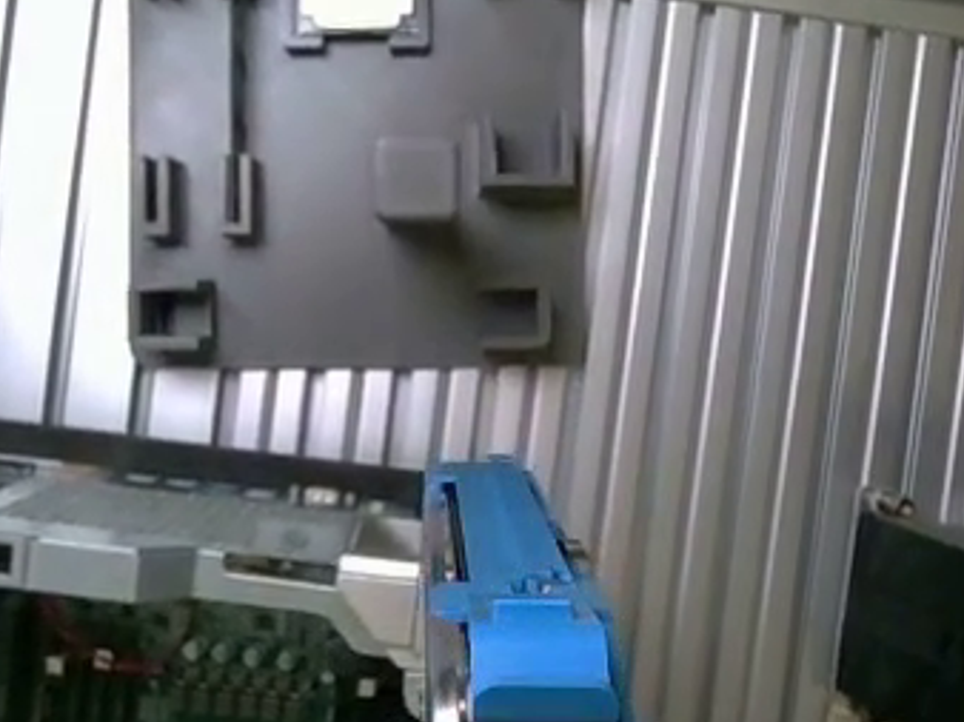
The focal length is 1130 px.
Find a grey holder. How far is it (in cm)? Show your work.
Position in the image: (357, 61)
Endpoints: (135, 129), (580, 129)
Size in the image = 580 - 135 = 445 px
True size: about 20.1 cm
Distance = focal length * true size / size in the image = 1130 * 20.1 / 445 = 51.0 cm
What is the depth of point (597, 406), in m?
0.53
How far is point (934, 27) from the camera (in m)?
0.53
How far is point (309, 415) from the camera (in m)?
0.52
